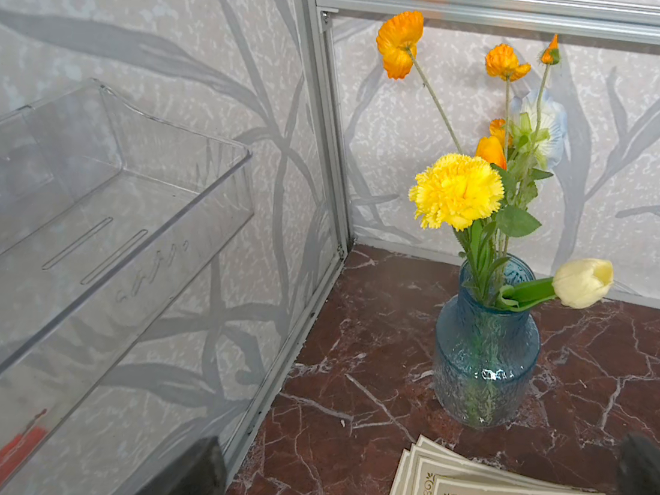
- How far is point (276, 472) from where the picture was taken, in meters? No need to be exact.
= 0.50
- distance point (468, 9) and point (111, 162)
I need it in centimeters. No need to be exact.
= 38
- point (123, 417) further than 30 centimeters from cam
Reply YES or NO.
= YES
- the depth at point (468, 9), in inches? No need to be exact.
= 17
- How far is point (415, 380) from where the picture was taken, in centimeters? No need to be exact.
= 54
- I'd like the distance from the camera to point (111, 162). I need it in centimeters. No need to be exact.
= 35
